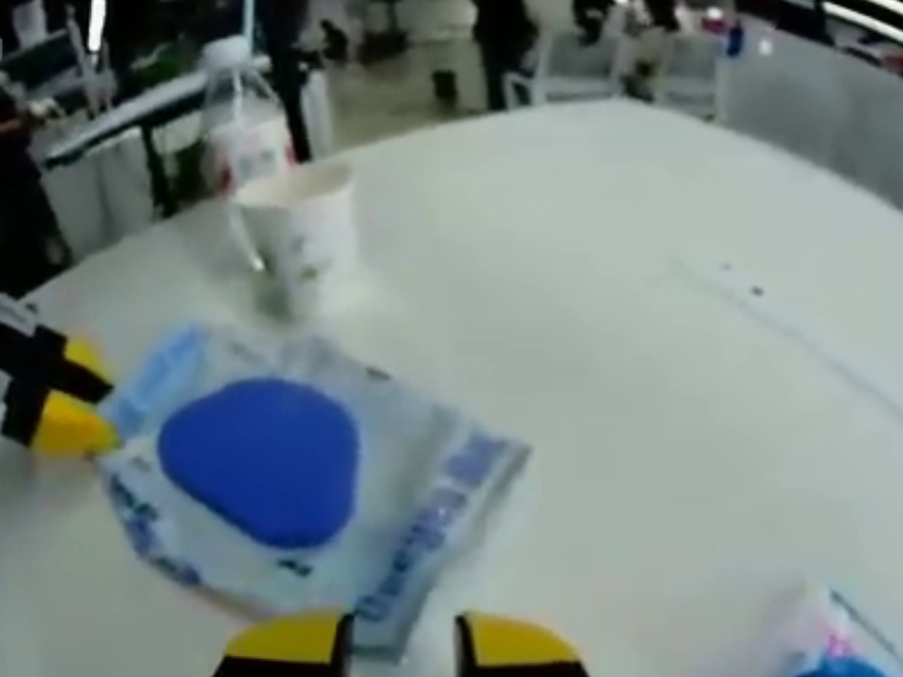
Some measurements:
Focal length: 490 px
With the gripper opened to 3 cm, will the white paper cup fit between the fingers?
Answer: Nope
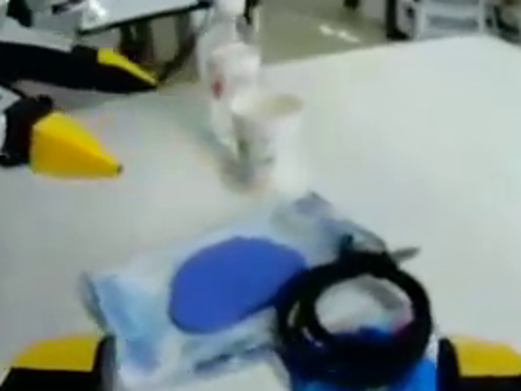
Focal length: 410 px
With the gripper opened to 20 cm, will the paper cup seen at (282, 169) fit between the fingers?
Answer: Yep
